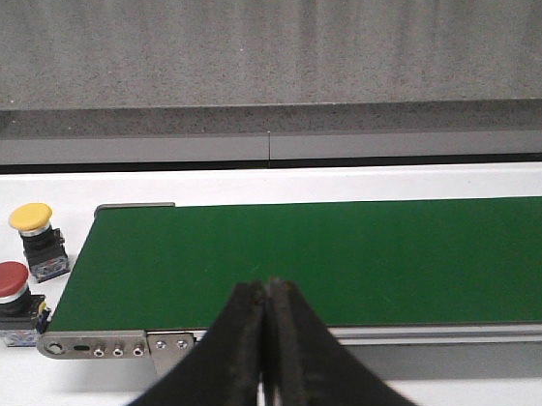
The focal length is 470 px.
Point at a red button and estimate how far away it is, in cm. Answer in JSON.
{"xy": [3, 279], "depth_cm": 38.8}
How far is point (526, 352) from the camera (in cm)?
40.8
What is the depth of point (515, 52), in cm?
69.2
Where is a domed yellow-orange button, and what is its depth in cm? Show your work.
Pixel: (31, 217)
Endpoints: (10, 217), (50, 217)
Span in pixels = 50 - 10 = 40 px
Actual span ≈ 3.7 cm
Depth = focal length * actual span / span in pixels = 470 * 3.7 / 40 = 43.5 cm
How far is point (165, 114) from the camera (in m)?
0.591
